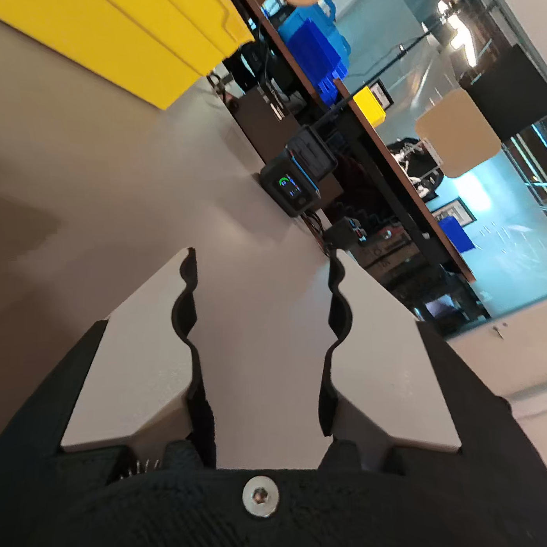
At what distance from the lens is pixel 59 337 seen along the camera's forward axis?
0.389 feet

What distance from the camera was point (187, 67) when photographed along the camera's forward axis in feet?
0.862

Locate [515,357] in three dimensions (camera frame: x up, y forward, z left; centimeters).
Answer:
(-97.0, 372.6, -279.4)

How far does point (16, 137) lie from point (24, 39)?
3.77 inches

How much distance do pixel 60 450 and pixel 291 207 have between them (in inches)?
15.86

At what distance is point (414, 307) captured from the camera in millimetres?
4049

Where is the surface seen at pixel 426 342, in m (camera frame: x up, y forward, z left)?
(-0.018, 0.086, -0.041)

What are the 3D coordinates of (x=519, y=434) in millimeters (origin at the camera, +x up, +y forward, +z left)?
(-32, 64, -49)

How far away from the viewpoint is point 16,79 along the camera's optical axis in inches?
6.73

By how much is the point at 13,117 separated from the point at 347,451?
207 mm

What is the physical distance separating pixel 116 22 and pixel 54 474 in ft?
0.863

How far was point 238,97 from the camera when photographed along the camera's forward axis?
595 millimetres

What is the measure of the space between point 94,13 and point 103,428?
0.826 ft

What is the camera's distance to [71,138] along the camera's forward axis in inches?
7.13

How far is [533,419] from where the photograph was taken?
379.7 cm

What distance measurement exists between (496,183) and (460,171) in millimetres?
2416

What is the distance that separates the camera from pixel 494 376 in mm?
3845

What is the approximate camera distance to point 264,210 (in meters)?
0.380
